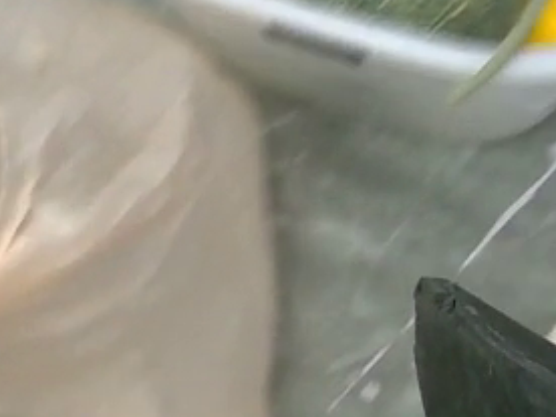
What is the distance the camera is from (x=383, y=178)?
47.0 cm

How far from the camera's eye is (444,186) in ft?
1.534

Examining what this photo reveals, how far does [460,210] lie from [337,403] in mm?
118

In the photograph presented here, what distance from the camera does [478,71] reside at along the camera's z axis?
328mm

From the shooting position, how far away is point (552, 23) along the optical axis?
42.8cm

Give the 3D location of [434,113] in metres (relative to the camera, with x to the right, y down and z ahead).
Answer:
(0.073, -0.045, 0.424)

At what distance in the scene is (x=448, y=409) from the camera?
13.1 centimetres

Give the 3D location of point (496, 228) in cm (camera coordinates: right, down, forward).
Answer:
(11.0, 1.0, 46.0)

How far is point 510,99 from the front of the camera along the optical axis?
39.5 cm

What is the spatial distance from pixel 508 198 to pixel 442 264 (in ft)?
0.163

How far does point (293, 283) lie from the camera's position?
1.500 ft

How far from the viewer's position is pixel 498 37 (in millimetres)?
401

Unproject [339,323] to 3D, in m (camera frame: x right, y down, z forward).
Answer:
(0.030, 0.058, 0.450)

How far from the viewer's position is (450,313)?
0.128m
